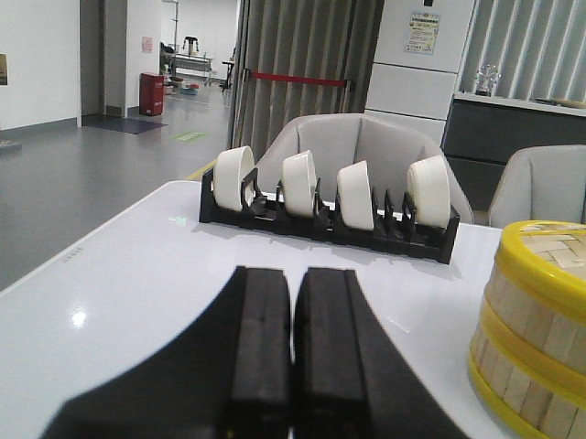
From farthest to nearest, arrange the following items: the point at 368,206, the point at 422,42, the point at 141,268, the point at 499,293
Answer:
the point at 422,42 > the point at 368,206 > the point at 141,268 > the point at 499,293

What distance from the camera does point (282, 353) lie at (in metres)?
0.080

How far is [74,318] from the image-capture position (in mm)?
442

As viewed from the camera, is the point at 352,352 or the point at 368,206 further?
the point at 368,206

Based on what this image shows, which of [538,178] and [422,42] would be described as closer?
[538,178]

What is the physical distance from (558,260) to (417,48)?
3059 millimetres

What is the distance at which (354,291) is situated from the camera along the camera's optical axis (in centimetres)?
10.1

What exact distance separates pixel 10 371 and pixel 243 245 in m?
0.341

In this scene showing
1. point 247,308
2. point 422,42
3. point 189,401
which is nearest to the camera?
point 189,401

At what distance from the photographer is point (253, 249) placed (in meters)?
0.651

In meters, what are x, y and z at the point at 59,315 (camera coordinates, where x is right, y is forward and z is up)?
(-0.230, 0.446, -0.114)

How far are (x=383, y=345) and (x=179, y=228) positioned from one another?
639 millimetres

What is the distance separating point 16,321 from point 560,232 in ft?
1.689

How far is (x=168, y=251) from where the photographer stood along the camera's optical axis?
609mm

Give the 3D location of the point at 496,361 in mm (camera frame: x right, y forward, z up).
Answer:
(176, 392, -141)

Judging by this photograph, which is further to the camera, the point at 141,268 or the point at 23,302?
the point at 141,268

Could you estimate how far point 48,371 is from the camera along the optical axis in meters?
0.371

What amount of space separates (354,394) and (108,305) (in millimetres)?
456

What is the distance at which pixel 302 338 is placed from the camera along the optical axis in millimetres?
87

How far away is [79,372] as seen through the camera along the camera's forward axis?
1.227 feet

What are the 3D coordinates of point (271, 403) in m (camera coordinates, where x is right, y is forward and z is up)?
(-0.003, 0.070, -0.032)

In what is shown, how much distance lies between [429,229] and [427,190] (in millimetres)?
71

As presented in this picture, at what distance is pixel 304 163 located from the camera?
0.715m
